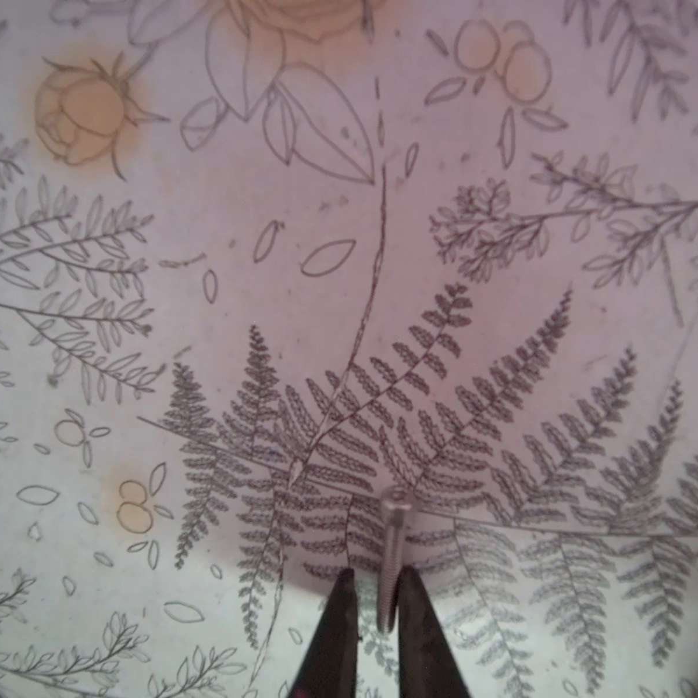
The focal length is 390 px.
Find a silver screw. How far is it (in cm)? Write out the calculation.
Position in the image: (396, 500)
Edge pixels: (393, 624), (397, 486)
Apparent size = sqrt((397 - 393)^2 + (624 - 486)^2) = 138 px
Real size ≈ 3.4 cm
Distance from the camera = focal length * real size / apparent size = 390 * 3.4 / 138 = 9.6 cm
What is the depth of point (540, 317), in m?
0.08
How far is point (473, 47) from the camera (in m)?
0.07
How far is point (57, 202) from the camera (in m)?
0.08
